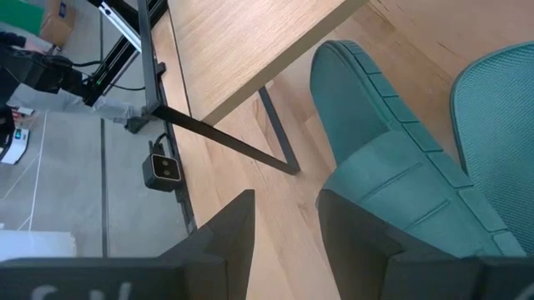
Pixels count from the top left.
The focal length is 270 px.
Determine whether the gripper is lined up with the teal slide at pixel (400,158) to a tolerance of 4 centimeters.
nope
